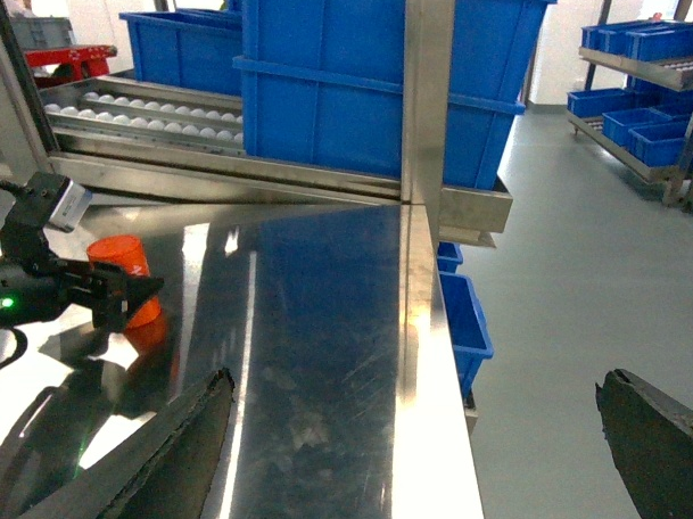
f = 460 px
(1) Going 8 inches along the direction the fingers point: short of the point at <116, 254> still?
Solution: Yes
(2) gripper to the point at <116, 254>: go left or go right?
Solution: Left
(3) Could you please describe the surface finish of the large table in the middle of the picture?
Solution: It is smooth, shiny metal that shows bright streaks of reflected light.
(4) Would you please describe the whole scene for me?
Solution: A shiny metal table fills the foreground, with a black robotic gripper at an orange-red cylindrical object on its left side. Behind it are large blue bins and a rack holding rows of round white items. On the right, a grey floor leads back to metal shelves stacked with blue trays.
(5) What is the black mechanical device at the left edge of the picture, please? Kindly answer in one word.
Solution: Gripper
